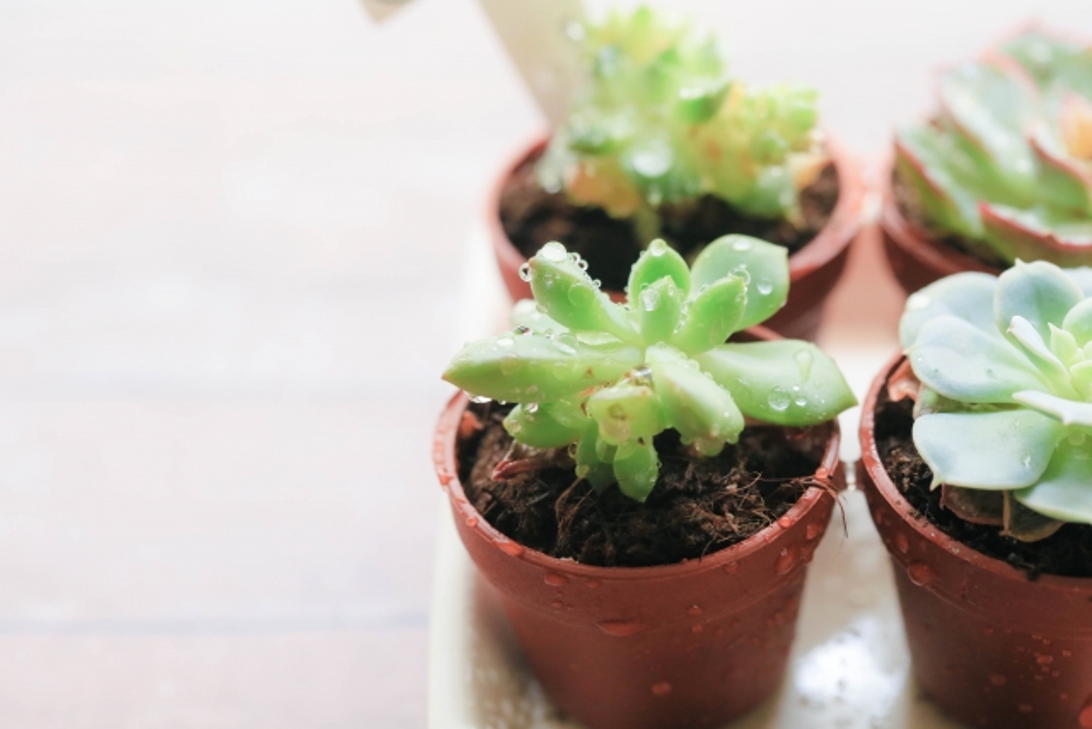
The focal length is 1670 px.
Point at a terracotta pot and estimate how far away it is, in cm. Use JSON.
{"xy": [802, 263], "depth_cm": 28.3}
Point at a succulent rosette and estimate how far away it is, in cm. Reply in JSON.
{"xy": [649, 359], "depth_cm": 21.7}
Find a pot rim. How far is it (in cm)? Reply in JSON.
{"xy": [613, 572], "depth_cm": 21.9}
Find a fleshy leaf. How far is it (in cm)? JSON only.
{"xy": [538, 367], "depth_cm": 21.6}
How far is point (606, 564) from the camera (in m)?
0.222
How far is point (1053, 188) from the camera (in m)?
0.275
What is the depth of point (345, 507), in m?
0.320
